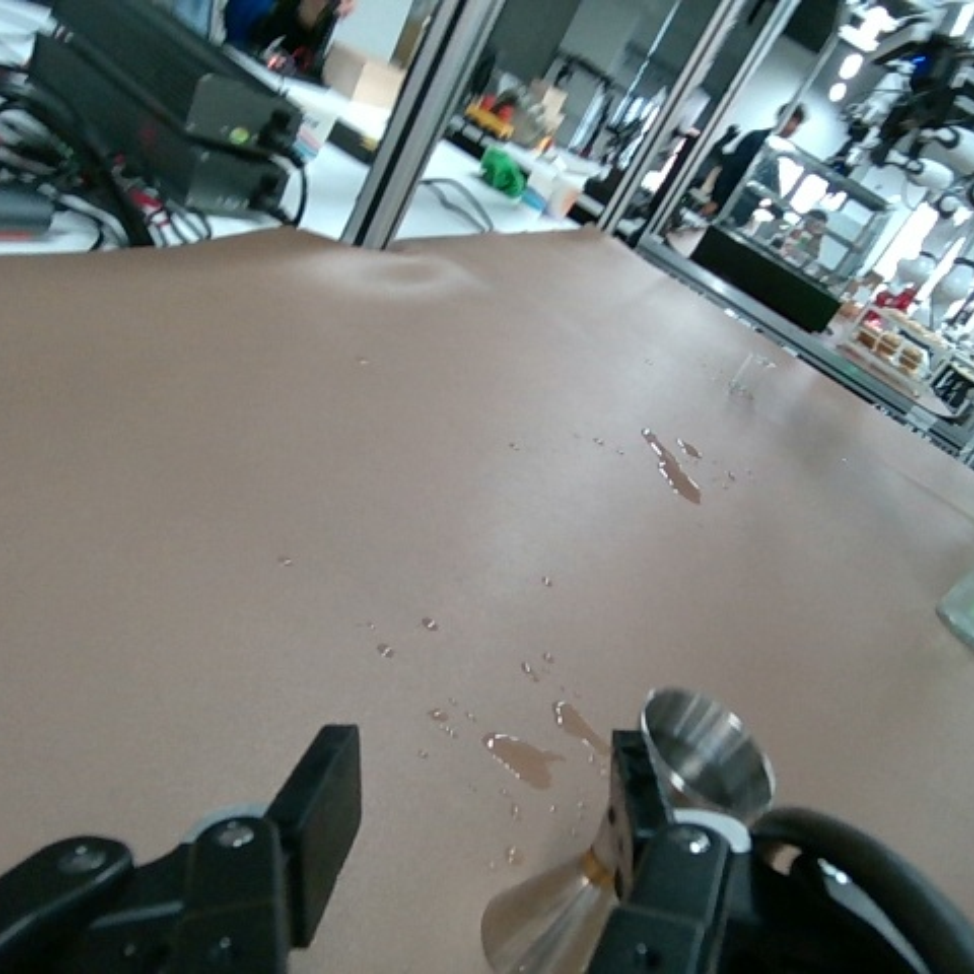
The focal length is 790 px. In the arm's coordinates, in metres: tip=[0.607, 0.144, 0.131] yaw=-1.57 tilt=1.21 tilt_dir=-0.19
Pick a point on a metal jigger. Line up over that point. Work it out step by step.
Metal jigger: at (542, 924)
Going straight down, the gripper lands: below the picture
Error right in the picture ≈ 0.082 m
Error up in the picture ≈ 0.071 m
Picture right, in the arm's axes = (cos(yaw), sin(yaw)) = (cos(-1.57), sin(-1.57)) = (0.001, -1.000)
Picture up, in the arm's axes = (-sin(yaw), cos(yaw)) = (1.000, 0.001)
Move = error right · picture right + error up · picture up = 0.082 · (0.001, -1.000) + 0.071 · (1.000, 0.001) = (0.071, -0.082) m
New position = tip + move = (0.607, 0.144) + (0.071, -0.082) = (0.678, 0.062) m
Length of the move = √(0.071² + (-0.082)²) = 0.108 m
Lined up before moving (within 0.02 m)? 0.108 ≥ 0.02, so no
